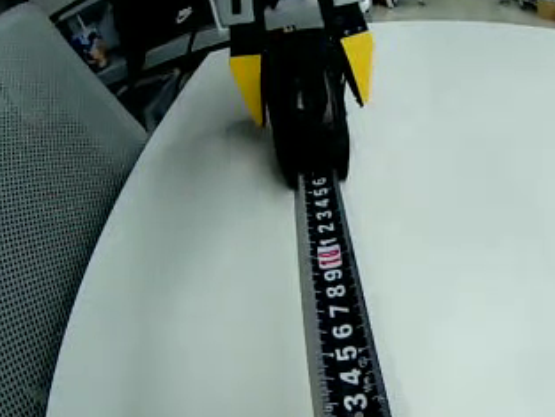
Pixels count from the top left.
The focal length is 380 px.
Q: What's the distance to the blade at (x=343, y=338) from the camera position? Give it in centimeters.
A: The blade at (x=343, y=338) sits about 14.0 centimeters away.
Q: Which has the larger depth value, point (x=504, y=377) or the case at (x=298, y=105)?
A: That would be the case at (x=298, y=105).
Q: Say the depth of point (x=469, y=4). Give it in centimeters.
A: Approximately 339.2 centimeters.
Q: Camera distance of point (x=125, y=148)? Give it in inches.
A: Roughly 13.7 inches.
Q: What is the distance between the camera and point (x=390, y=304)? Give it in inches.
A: It's 6.1 inches away.
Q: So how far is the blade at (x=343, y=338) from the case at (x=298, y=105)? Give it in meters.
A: About 0.129 meters apart.
